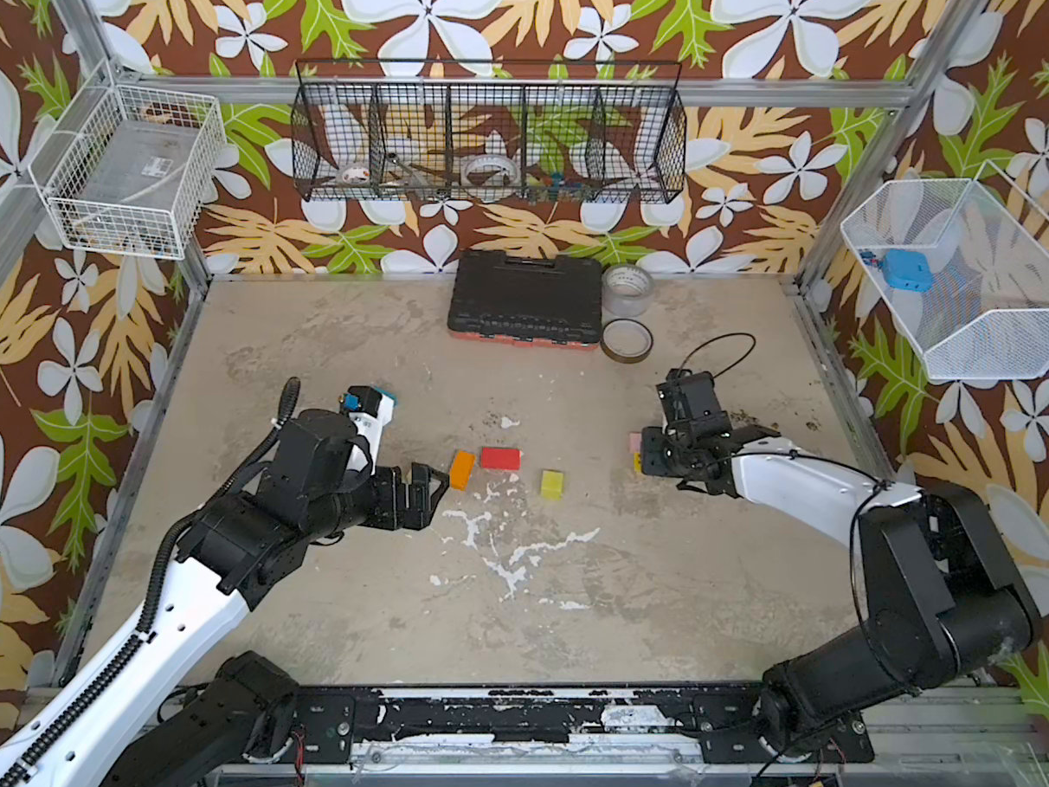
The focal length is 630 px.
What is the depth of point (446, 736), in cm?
75.6
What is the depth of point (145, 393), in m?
1.076
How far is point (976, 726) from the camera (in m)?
0.768
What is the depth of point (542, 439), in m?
1.012
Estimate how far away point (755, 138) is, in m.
1.028
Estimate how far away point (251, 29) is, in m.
0.893
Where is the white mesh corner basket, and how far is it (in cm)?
(981, 288), 83.1 cm
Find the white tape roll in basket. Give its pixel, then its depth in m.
(481, 168), 1.002 m
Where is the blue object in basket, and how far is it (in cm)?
(906, 268), 87.3 cm
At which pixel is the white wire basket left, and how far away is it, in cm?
(131, 168), 87.8 cm
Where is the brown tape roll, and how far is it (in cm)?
(623, 340), 112.0 cm
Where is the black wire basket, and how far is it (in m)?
(399, 129), 0.991 m
